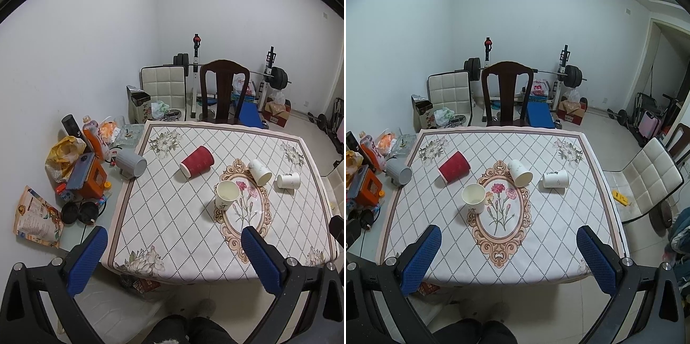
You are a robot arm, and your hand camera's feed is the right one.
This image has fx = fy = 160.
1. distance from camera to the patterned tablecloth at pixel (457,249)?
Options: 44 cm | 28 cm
44 cm
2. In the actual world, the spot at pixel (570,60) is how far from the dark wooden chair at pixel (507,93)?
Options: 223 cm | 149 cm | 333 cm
149 cm
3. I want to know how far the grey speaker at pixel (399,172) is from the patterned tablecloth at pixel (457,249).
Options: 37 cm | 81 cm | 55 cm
37 cm
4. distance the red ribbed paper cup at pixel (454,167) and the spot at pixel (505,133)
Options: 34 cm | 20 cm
34 cm
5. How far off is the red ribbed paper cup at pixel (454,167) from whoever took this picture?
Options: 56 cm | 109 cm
56 cm
